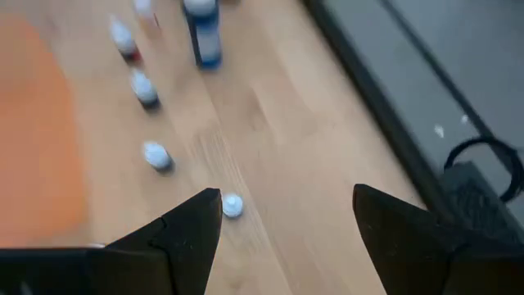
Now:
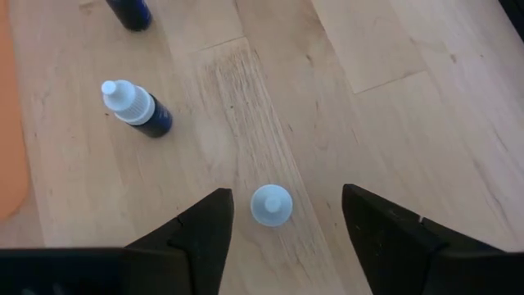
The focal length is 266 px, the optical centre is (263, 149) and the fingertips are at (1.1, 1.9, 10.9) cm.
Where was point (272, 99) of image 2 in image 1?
[232, 151]
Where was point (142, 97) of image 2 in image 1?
[160, 149]
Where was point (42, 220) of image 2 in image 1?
[93, 227]
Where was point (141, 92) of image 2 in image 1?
[158, 146]
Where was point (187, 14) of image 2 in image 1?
[182, 104]
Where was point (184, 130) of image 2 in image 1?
[182, 172]
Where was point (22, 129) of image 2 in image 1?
[81, 172]
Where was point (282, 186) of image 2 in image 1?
[239, 197]
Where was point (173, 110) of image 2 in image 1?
[175, 159]
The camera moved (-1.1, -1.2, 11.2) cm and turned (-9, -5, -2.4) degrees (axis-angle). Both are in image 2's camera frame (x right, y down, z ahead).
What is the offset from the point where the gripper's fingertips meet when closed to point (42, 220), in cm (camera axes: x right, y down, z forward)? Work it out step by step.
Same point in image 1: (93, 227)
Lens distortion: small
Corrected for the turn = (93, 227) rotated by (9, 5, 2.4) degrees = (126, 175)
Shift in x = 126 - 42 = 84 px
Pixels from centre = 126 - 263 = -137 px
Depth = (focal length · move right - pixels from centre · move ahead) / shift = (266 · (-1.1) - (-137) · 11.2) / 84 = (-292.6 - (-1534.4)) / 84 = 1241.8 / 84 = 14.8 cm
Right of the camera ≈ -12.5 cm
Down from the camera ≈ 4.0 cm
Offset = (right, down, depth) - fingertips = (-12.5, 4.0, 14.8) - (1.1, 1.9, 10.9) = (-13.6, 2.1, 3.9) cm
Between the fingers? no
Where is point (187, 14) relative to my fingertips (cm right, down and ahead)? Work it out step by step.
Same point in image 1: (182, 104)
Lens distortion: small
Corrected for the turn = (182, 104) rotated by (9, 5, 2.4) degrees = (207, 58)
Shift in y = 58 - 14 = 44 px
Pixels from centre = 58 - 149 = -91 px
Depth = (focal length · move down - pixels from centre · move ahead) / shift = (266 · (-1.2) - (-91) · 11.2) / 44 = (-319.2 - (-1019.2)) / 44 = 700 / 44 = 15.9 cm
Right of the camera = (x - centre x) · depth / focal length = (187 - 263) · 15.9 / 266 = -4.5 cm
Down from the camera = (y - centre y) · depth / focal length = (14 - 149) · 15.9 / 266 = -8.1 cm
Offset = (right, down, depth) - fingertips = (-4.5, -8.1, 15.9) - (1.1, 1.9, 10.9) = (-5.6, -10.0, 5.0) cm
Between the fingers? no
